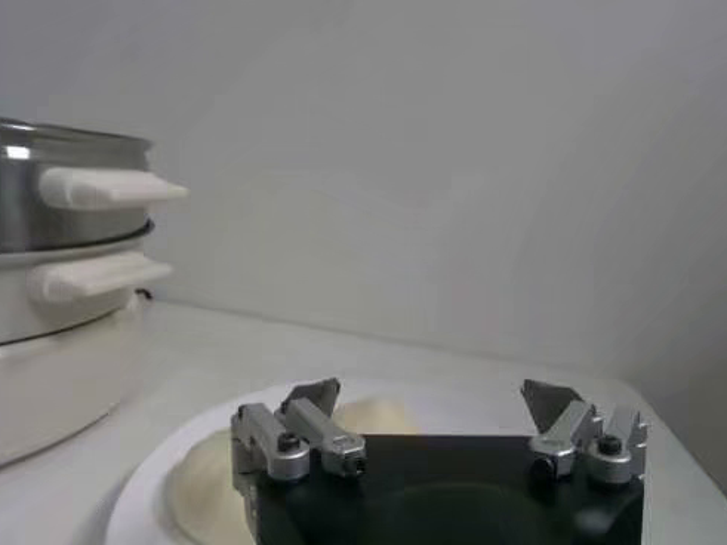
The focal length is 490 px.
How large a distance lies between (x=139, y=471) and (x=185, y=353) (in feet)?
0.82

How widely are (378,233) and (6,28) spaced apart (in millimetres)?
562

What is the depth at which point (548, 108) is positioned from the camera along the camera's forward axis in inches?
21.50

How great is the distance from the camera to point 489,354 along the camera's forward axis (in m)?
0.62

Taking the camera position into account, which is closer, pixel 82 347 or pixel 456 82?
pixel 82 347

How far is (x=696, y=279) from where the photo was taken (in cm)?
54.4

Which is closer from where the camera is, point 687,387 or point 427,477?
point 427,477

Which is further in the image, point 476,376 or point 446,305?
point 446,305

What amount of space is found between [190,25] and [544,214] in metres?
0.50

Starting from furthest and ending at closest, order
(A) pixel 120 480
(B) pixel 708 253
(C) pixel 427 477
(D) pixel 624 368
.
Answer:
(D) pixel 624 368, (B) pixel 708 253, (A) pixel 120 480, (C) pixel 427 477

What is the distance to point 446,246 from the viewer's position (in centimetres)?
60.5

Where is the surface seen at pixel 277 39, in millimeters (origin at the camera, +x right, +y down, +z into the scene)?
(-104, -286, 607)

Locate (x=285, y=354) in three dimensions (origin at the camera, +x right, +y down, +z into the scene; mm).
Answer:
(-90, 96, 578)

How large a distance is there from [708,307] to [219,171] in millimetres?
638

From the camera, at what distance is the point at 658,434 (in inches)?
18.50

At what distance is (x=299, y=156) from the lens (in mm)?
626

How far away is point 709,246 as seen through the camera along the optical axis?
21.01 inches

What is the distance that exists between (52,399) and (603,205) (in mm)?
562

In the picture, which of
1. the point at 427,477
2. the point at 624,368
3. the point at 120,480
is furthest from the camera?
the point at 624,368

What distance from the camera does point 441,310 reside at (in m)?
0.62

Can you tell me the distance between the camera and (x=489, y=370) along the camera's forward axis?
1.936 feet

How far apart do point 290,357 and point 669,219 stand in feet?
1.55

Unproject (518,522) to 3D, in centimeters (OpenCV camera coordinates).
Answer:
(4.0, 6.5, 12.2)
